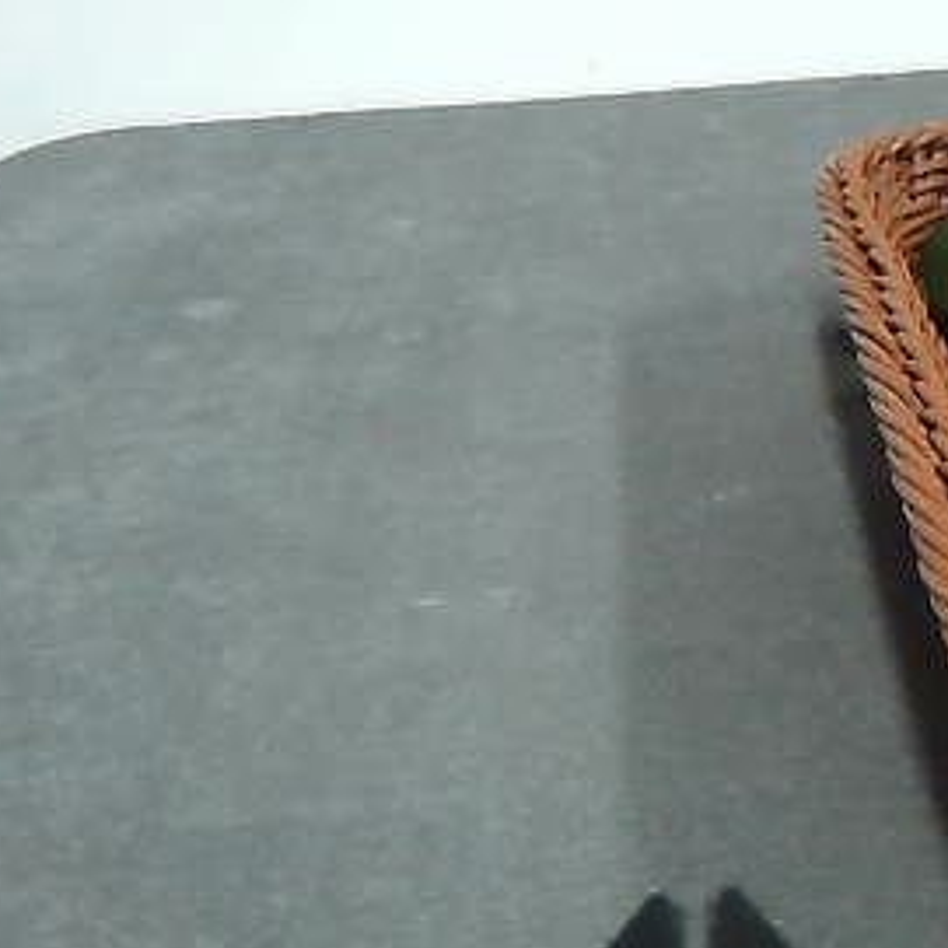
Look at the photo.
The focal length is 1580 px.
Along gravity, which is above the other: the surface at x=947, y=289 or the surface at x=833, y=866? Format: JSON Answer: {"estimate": "surface at x=947, y=289"}
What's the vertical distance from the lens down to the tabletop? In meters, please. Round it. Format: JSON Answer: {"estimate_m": 0.21}
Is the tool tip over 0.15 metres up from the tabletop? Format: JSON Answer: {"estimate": false}
